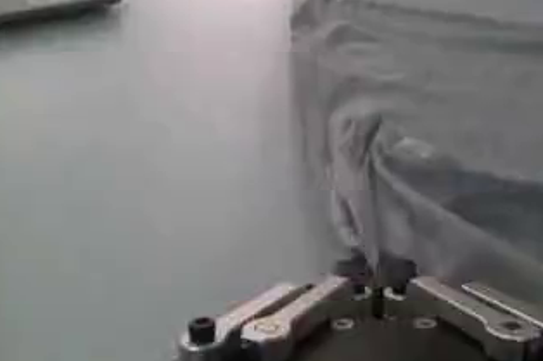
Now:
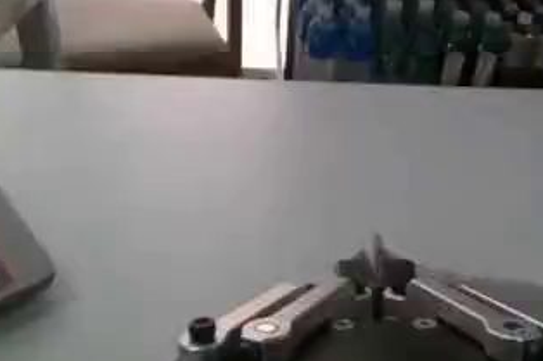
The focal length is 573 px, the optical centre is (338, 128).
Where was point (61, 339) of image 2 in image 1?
[124, 30]
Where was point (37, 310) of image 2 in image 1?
[110, 17]
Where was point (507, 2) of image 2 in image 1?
out of view
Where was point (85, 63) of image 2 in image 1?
out of view
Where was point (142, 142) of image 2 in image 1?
out of view
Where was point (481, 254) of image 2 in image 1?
[396, 32]
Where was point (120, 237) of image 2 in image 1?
out of view
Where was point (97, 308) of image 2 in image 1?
[145, 21]
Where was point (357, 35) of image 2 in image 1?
out of view
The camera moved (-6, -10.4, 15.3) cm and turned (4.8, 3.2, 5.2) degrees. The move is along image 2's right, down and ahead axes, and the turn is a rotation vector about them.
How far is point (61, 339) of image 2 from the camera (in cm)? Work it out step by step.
Same point in image 1: (124, 30)
Lens distortion: small
With the camera's turn undone = (124, 30) rotated by (-4.8, -3.2, -5.2) degrees = (83, 99)
Parallax in y = 99 - 339 = -240 px
Pixels from centre = 99 - 128 = -29 px
Depth = (focal length * move down - pixels from centre * move ahead) / parallax = (573 * (-10.4) - (-29) * 15.3) / (-240) = (-5959.2 - (-443.7)) / (-240) = -5515.5 / (-240) = 23.0 cm
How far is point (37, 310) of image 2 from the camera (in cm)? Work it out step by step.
Same point in image 1: (110, 17)
Lens distortion: small
With the camera's turn undone = (110, 17) rotated by (-4.8, -3.2, -5.2) degrees = (68, 87)
Parallax in y = 87 - 310 = -223 px
Pixels from centre = 87 - 128 = -41 px
Depth = (focal length * move down - pixels from centre * move ahead) / parallax = (573 * (-10.4) - (-41) * 15.3) / (-223) = (-5959.2 - (-627.3)) / (-223) = -5331.9 / (-223) = 23.9 cm
